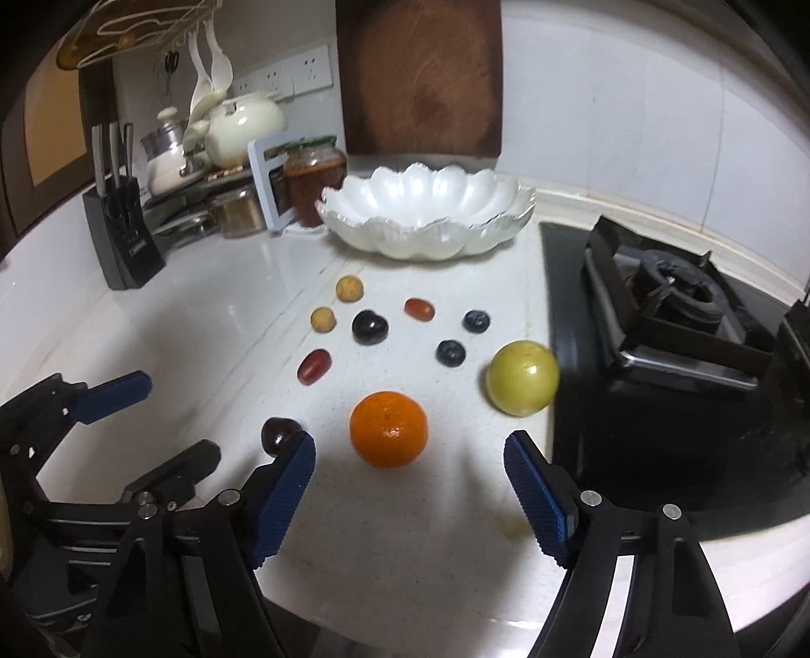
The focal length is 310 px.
Taking depth into account, what's the distance between the white scalloped bowl near [431, 238] and the orange near [389, 428]? (Unit: centimetres) A rough figure will do. Just the number.
19

For my lab report, what is the width of the orange near [389, 428]? (Unit: centimetres) A rough figure will do. Just the number.
4

I'd like to know which is nearer the camera: the green fruit near [523, 377] or the white scalloped bowl near [431, 238].
green fruit

